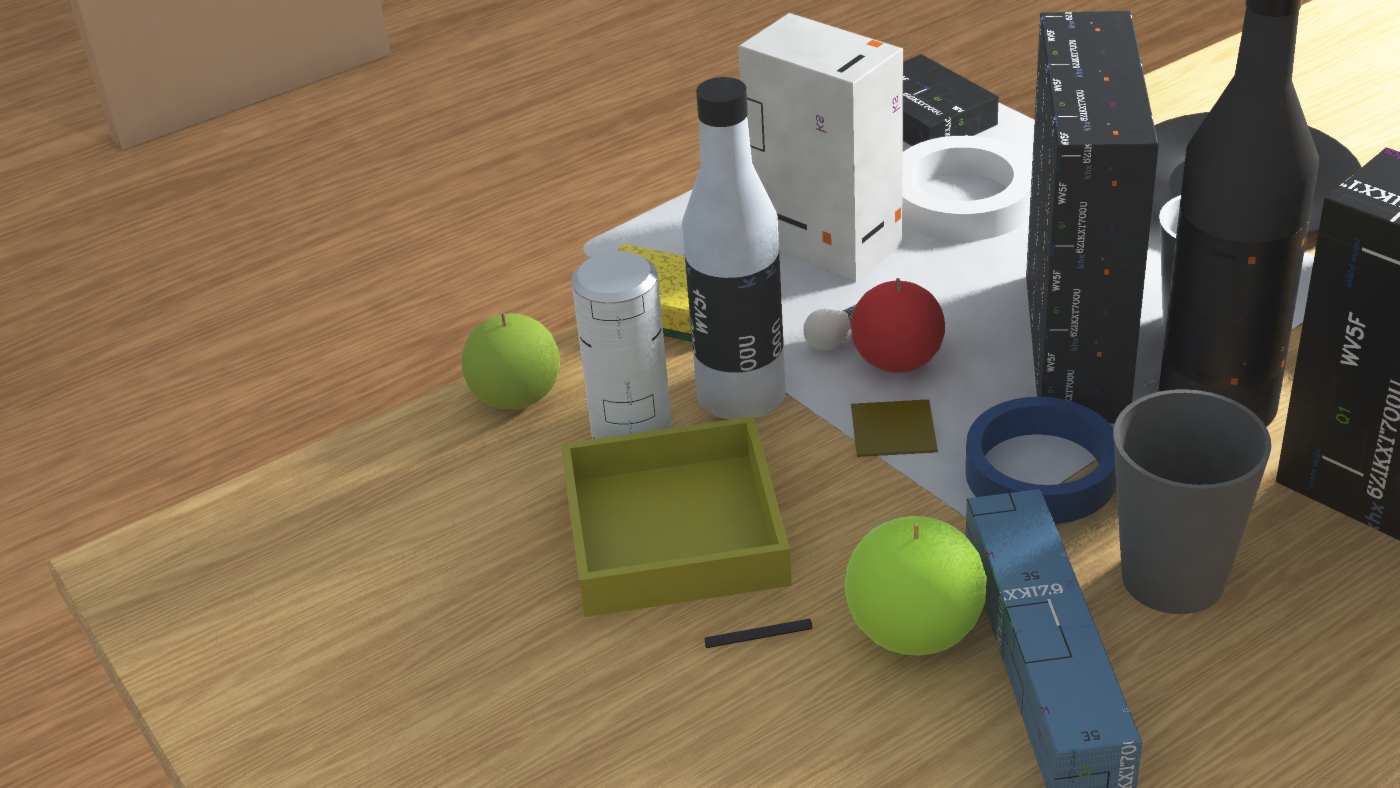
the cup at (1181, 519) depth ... 1009 mm
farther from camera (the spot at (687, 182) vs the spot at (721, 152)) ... the spot at (687, 182)
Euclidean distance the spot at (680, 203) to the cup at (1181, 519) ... 553 mm
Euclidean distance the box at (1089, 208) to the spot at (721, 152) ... 221 mm
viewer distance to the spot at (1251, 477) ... 995 mm
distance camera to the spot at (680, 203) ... 1436 mm
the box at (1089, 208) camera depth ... 1098 mm
